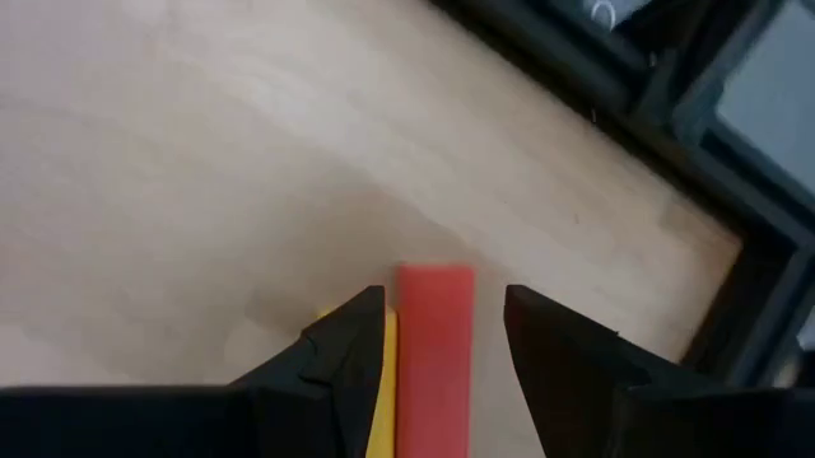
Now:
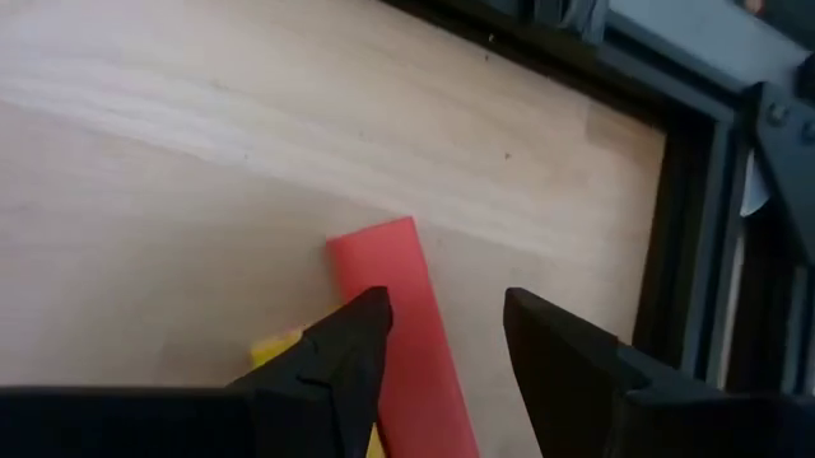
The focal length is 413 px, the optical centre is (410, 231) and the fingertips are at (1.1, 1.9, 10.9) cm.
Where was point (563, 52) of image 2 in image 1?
[658, 145]
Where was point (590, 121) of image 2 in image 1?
[667, 209]
